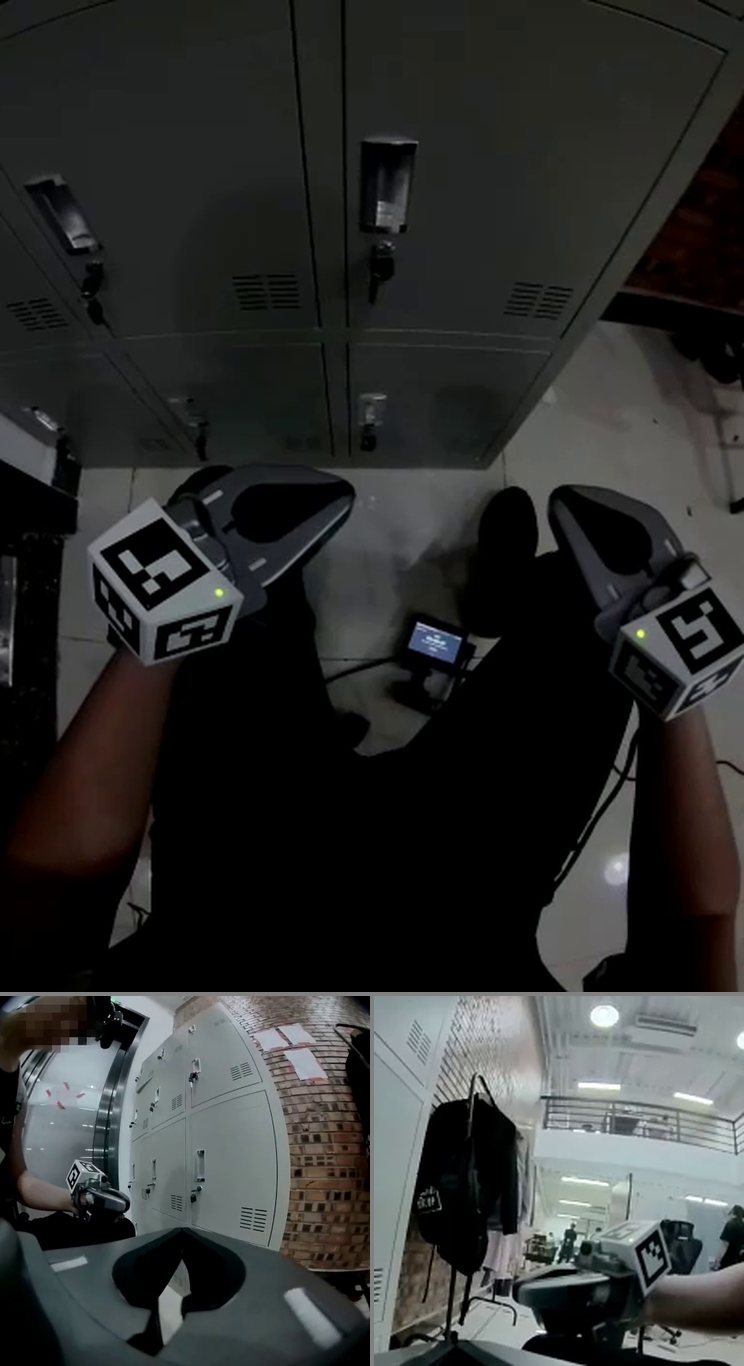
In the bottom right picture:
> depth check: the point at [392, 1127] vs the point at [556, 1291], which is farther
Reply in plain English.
As for the point at [392, 1127] and the point at [556, 1291], the farther away is the point at [392, 1127].
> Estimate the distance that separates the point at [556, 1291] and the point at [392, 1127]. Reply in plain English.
Taking depth into account, the point at [556, 1291] and the point at [392, 1127] are 34.1 cm apart.
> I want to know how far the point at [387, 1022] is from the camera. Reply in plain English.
Along the camera's viewing axis, the point at [387, 1022] is 29.5 cm out.
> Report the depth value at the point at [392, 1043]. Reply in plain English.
The distance from the camera to the point at [392, 1043] is 31.1 cm.
